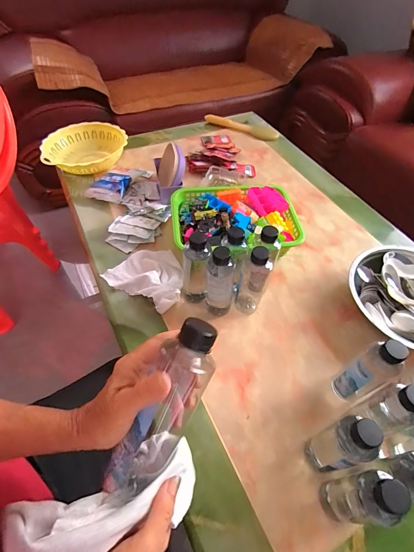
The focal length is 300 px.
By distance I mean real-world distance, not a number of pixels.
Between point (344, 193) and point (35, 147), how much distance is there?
122.8cm

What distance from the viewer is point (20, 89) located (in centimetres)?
126.2

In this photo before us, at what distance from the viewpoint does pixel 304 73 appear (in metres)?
1.526

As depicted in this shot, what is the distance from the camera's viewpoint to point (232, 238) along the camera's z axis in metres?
0.552

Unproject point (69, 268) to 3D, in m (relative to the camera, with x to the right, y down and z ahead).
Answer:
(-0.891, -0.051, 1.967)

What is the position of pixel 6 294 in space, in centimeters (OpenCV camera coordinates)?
(-84.0, 7.8, 127.3)

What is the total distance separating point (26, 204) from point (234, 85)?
1197 mm

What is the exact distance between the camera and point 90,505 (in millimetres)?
269

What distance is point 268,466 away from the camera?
0.478 m

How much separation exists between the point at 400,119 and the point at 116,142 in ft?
4.076

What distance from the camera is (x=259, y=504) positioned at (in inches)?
17.62

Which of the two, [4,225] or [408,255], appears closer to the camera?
[408,255]

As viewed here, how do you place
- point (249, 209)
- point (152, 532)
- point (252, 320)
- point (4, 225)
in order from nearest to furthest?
point (152, 532) → point (252, 320) → point (249, 209) → point (4, 225)

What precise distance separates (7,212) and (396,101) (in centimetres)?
164.3

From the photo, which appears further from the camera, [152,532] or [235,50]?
[235,50]

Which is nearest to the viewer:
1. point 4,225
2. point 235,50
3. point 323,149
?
point 4,225

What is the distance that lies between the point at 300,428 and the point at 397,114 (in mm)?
1455

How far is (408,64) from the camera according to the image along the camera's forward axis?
1384 mm

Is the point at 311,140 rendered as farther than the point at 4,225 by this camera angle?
Yes

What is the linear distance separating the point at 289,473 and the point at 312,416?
0.328ft

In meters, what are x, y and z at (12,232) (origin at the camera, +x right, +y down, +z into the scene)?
(-0.693, -0.153, 1.077)

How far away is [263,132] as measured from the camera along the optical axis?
110.6cm

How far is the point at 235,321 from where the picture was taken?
0.634 metres
